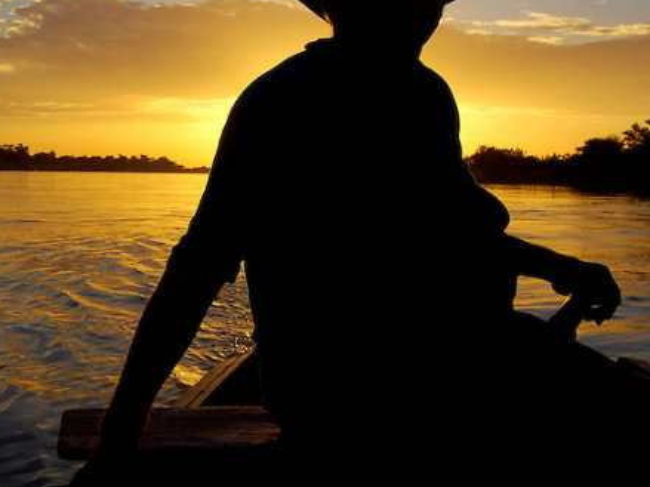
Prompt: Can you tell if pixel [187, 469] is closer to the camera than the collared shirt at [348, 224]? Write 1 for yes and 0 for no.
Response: 0

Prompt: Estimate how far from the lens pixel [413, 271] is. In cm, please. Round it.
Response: 139

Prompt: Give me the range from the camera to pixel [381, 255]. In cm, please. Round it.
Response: 140

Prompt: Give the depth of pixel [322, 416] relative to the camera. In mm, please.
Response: 1460

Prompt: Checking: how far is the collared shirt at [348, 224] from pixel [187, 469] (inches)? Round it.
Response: 25

